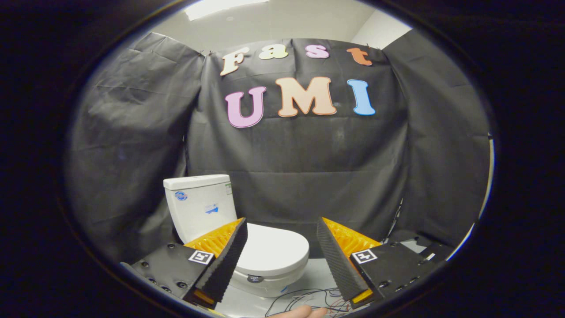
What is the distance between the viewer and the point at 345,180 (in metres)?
0.794

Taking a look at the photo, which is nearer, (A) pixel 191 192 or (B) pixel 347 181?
(A) pixel 191 192

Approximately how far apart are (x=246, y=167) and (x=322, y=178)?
457 millimetres

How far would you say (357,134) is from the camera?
75.2 centimetres

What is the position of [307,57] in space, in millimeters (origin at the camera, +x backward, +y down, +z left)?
(-714, -844, -153)

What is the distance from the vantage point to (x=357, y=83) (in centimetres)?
70.5

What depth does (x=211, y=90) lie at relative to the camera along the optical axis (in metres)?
0.844

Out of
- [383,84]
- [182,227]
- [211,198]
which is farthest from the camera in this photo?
[383,84]

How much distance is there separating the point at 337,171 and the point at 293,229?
0.492 m

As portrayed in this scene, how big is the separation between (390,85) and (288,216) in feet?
4.219

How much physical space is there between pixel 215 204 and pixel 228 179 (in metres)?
0.165

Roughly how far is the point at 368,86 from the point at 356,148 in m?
0.505

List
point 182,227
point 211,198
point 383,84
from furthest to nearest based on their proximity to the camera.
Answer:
point 383,84
point 211,198
point 182,227

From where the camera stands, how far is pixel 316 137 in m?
0.782

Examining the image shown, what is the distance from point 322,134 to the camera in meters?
0.775

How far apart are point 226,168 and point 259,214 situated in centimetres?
39.2

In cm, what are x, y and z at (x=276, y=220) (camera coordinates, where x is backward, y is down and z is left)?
(-83.4, 39.1, 5.6)

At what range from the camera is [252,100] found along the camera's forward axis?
0.804m

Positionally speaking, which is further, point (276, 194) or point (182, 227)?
point (276, 194)

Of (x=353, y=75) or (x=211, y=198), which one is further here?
(x=353, y=75)

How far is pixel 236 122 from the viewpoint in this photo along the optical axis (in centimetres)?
83.5

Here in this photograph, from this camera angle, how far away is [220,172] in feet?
2.833

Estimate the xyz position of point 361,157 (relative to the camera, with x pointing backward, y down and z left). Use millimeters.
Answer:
(-769, -51, -449)
